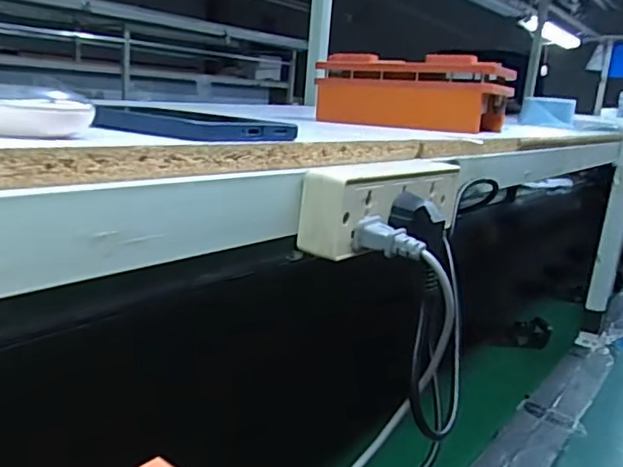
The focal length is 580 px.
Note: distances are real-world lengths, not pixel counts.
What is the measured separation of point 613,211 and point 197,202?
119.1cm

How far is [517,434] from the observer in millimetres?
898

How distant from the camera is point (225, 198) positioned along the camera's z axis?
0.302 m

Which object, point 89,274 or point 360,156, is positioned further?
point 360,156

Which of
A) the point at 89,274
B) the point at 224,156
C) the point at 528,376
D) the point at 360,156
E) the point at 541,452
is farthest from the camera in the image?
the point at 528,376

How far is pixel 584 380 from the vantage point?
1135mm

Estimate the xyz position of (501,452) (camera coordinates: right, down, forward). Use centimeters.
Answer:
(27.8, 32.0, 85.1)

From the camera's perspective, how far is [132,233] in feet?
0.837

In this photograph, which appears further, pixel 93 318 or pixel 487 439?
pixel 93 318

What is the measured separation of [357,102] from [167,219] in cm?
57.4

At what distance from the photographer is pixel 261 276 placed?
1739 mm

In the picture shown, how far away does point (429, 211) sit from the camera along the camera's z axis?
376mm

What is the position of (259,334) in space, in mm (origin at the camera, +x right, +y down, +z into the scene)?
(-159, 309, 1757)

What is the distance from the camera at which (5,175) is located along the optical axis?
0.695 feet

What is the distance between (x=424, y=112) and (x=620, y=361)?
827 millimetres

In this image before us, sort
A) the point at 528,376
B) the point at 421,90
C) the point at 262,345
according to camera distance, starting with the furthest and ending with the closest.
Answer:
1. the point at 262,345
2. the point at 528,376
3. the point at 421,90

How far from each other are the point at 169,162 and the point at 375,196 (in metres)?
0.140

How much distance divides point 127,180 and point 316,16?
1.537 metres

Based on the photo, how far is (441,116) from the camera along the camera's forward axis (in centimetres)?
74.2

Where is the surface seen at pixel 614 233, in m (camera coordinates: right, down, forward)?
(0.649, 0.001, 1.250)

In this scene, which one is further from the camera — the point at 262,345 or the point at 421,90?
the point at 262,345

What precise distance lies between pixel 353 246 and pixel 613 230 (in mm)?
1092

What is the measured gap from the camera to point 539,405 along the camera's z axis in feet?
3.340
